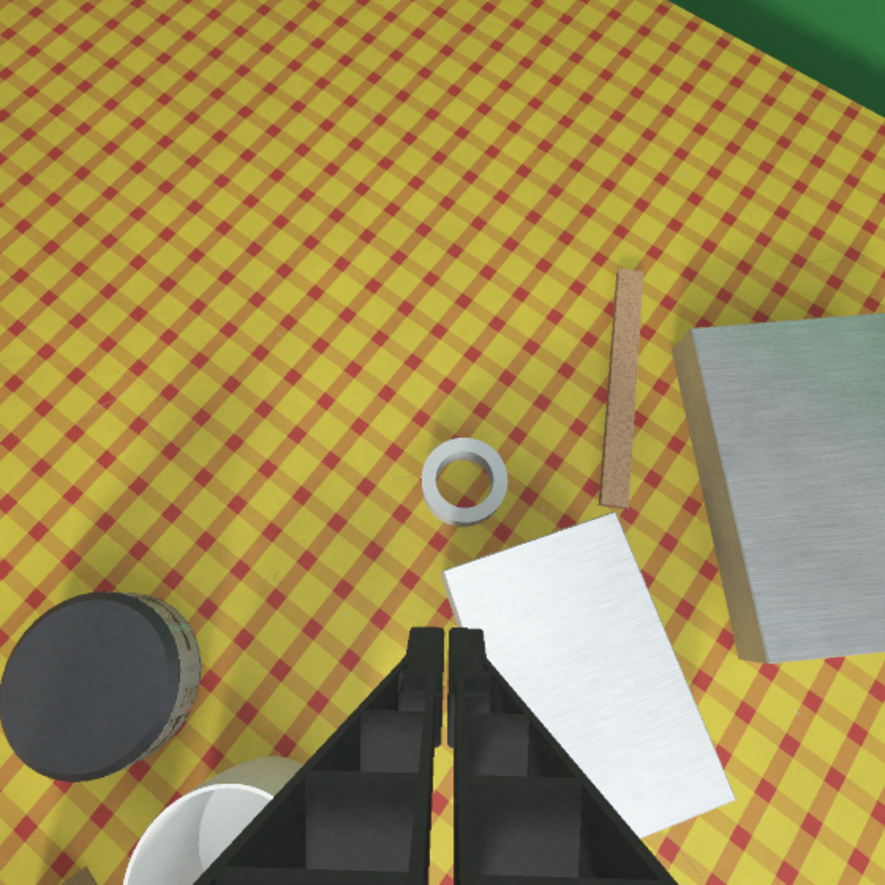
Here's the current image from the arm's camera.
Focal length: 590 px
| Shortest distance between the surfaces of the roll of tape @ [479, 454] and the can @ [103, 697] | 142 mm |
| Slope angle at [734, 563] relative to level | 90 degrees |
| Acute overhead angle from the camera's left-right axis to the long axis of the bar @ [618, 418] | 81 degrees |
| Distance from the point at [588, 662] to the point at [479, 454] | 121 mm |
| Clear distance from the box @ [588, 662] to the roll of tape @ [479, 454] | 21 mm |
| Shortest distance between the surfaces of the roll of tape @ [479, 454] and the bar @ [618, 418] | 55 mm |
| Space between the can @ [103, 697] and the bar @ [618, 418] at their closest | 232 mm |
